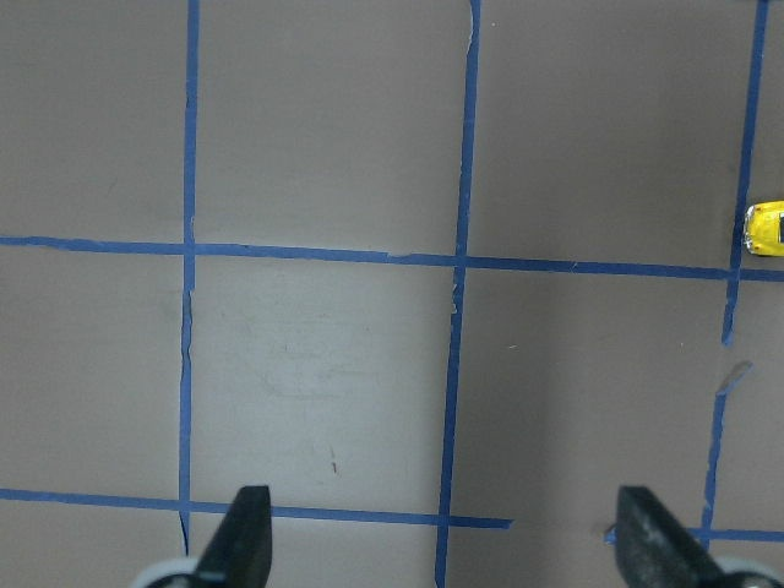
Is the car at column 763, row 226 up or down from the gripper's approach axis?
up
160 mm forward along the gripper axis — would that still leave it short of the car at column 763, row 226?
yes
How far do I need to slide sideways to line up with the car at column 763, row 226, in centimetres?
29.2 cm right
